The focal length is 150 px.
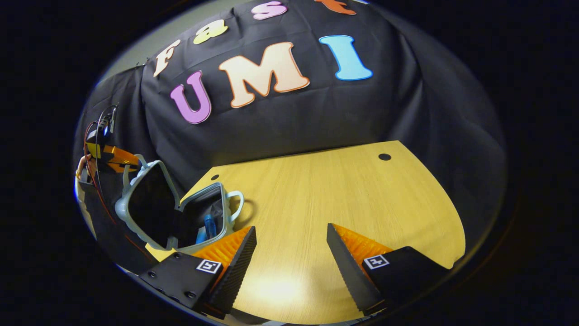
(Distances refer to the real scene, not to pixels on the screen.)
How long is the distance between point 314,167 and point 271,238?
0.373m

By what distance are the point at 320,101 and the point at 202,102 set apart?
60.2 centimetres

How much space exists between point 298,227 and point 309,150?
46.3cm

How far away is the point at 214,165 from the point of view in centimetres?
87.1

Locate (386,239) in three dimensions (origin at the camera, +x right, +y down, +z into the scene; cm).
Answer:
(23.4, 19.6, 25.3)

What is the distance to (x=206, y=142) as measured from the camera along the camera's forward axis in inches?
30.07

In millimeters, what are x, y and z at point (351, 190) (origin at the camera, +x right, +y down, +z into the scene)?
(201, 84, 443)

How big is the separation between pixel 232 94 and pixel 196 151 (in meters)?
0.488

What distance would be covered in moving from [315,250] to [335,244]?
234mm

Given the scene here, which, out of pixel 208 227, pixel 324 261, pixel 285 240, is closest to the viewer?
pixel 324 261

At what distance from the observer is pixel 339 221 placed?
13.99 inches

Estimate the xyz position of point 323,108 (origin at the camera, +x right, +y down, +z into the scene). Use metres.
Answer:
(0.151, -0.297, 0.592)

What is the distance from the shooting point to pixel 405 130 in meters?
0.559

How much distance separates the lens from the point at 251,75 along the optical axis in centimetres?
53.3

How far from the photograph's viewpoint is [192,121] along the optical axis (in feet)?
2.211

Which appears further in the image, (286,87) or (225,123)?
(225,123)

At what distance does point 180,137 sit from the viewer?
29.62 inches

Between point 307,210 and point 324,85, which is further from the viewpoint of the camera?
point 324,85

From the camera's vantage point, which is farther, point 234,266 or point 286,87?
point 286,87

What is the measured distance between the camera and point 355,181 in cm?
47.1

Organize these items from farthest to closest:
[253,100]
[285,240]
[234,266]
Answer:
[253,100] → [285,240] → [234,266]

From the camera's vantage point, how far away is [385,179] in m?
0.427

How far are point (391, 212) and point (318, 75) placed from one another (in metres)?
0.641
